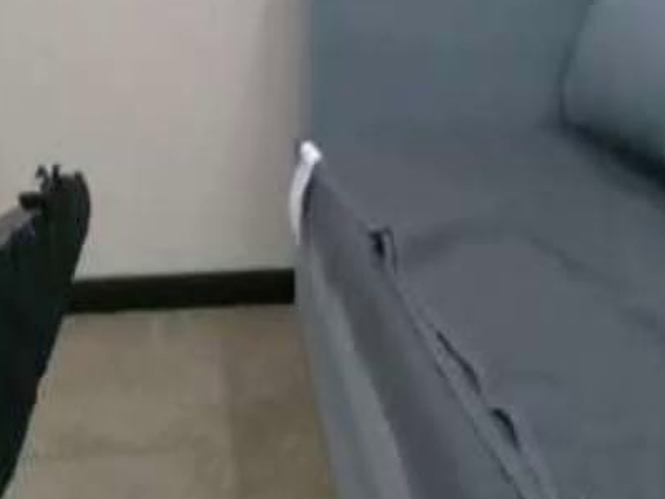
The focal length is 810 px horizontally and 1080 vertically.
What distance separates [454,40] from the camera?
1200 mm

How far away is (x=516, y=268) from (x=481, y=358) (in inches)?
6.23

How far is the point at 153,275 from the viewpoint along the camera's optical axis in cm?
137.8

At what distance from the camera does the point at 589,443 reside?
1.622 ft

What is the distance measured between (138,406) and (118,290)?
25.6cm

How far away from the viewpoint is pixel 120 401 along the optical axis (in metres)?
1.16

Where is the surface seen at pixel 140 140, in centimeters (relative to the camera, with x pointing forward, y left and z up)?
(132.2, 31.1, 13.4)

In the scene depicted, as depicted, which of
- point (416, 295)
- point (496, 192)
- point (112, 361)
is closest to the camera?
point (416, 295)

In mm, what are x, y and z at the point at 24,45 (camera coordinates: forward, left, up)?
(1256, 476, 238)

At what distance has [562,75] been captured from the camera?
1.22 meters

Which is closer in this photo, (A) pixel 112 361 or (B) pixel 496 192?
(B) pixel 496 192

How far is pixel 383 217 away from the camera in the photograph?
2.651 ft

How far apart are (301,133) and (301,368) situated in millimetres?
272

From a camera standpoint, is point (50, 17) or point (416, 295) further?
point (50, 17)

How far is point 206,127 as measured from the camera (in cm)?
133.7

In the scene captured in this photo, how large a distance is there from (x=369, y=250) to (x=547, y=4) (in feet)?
1.98

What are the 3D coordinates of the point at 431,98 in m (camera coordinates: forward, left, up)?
(1.208, -0.150, 0.170)

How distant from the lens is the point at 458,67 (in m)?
1.21

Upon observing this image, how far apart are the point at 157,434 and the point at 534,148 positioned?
23.07 inches

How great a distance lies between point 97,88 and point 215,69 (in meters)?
0.19

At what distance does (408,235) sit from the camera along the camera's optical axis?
75.4 centimetres

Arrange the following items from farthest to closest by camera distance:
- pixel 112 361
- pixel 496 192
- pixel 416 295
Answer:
pixel 112 361
pixel 496 192
pixel 416 295

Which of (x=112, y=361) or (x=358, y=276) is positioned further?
(x=112, y=361)
